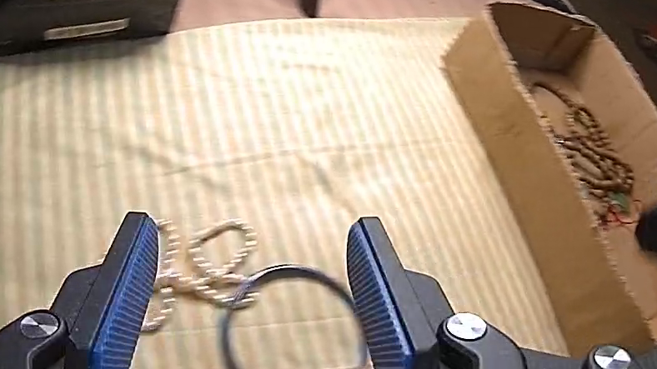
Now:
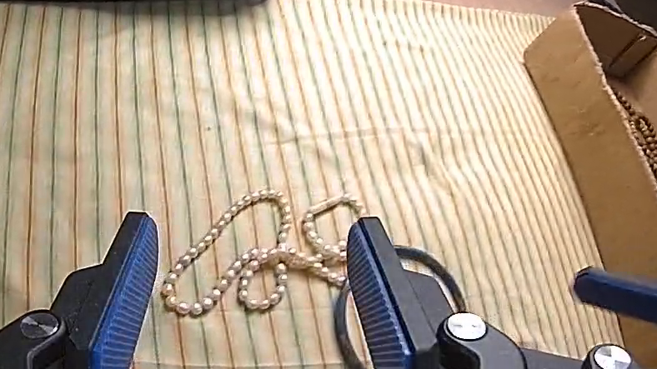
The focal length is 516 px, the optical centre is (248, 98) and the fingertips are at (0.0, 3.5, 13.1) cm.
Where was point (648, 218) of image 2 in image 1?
[573, 216]
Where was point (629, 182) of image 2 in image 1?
[550, 181]
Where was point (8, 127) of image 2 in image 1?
out of view
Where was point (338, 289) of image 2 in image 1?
[230, 308]
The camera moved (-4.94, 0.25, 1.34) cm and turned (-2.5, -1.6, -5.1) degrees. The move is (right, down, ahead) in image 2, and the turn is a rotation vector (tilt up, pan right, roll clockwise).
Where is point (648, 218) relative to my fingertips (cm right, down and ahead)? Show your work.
In image 1: (573, 216)
Lens distortion: too large to triangulate
Estimated depth ≈ 22.5 cm
Right of the camera ≈ 23.1 cm
Down from the camera ≈ 7.0 cm
Offset = (right, down, depth) - fingertips = (23.1, 7.0, 22.5) - (0.0, 3.5, 13.1) = (23.1, 3.5, 9.4) cm
Between the fingers? no
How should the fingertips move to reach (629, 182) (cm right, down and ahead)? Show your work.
In image 1: (550, 181)
Lens distortion: too large to triangulate
Estimated depth ≈ 24.3 cm
Right of the camera ≈ 22.7 cm
Down from the camera ≈ 5.1 cm
Offset = (right, down, depth) - fingertips = (22.7, 5.1, 24.3) - (0.0, 3.5, 13.1) = (22.7, 1.6, 11.2) cm
Between the fingers? no
